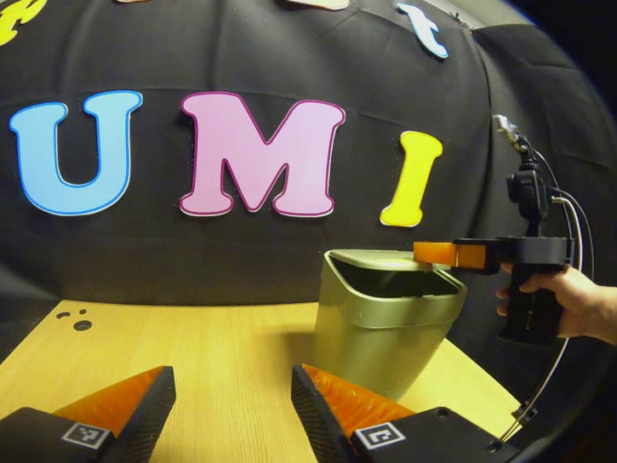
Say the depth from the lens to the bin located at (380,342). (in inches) 13.7in
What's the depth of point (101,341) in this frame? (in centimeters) 45.2cm
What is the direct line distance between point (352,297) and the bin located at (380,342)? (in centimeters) 9.1cm
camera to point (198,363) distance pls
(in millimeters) 474mm
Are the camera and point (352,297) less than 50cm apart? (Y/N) Y
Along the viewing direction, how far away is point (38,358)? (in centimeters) 31.0cm
